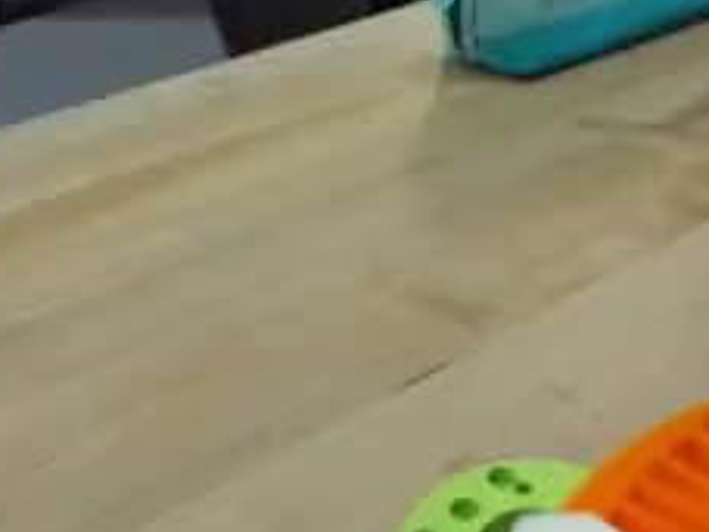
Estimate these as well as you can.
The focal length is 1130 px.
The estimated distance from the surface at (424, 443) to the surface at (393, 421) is 0.6 inches.
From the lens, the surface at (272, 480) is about 15.6 inches away.
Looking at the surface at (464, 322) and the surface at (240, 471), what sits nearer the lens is the surface at (240, 471).
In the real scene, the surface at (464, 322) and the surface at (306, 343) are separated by 2.6 inches, point to point.
